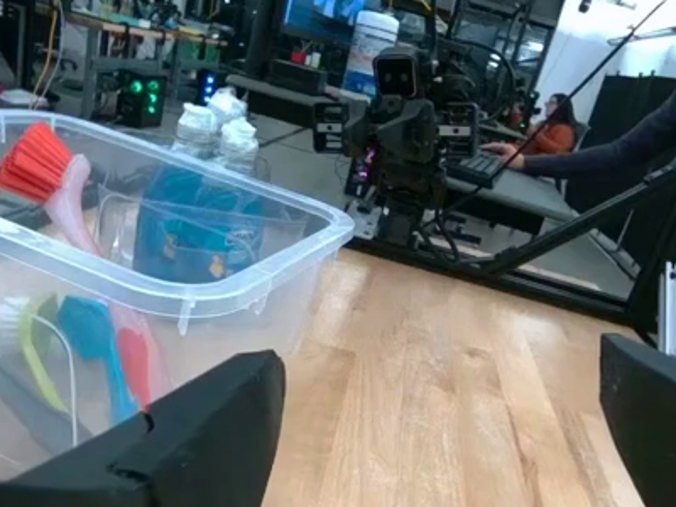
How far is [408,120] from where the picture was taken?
0.547m

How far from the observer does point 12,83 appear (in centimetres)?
415.7

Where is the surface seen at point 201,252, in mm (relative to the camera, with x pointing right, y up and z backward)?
(-103, 1, -428)

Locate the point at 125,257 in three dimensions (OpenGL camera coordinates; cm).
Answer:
(-16.5, -0.3, -44.3)

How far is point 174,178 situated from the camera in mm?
399

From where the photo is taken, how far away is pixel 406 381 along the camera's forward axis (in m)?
0.467

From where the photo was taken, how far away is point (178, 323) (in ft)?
0.674

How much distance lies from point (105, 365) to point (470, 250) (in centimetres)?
67.9

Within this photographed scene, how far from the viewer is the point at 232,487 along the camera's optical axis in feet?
0.269

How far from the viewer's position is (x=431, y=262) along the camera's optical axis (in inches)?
29.81

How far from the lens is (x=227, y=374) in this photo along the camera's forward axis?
9.1 centimetres

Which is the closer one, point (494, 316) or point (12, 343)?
point (12, 343)

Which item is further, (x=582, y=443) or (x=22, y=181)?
(x=582, y=443)

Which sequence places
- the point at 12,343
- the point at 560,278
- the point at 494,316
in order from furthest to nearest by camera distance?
the point at 560,278 > the point at 494,316 > the point at 12,343

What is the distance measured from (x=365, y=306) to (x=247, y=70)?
0.776 meters

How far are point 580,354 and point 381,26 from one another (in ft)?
3.282

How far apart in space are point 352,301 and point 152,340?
38.9 centimetres

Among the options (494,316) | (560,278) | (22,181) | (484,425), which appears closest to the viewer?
(22,181)

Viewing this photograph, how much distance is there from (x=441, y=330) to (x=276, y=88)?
764 mm

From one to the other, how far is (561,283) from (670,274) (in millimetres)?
147

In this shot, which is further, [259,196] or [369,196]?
[369,196]

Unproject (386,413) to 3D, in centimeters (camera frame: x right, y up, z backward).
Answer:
(3.8, -12.3, -41.7)

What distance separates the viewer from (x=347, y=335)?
52.3cm
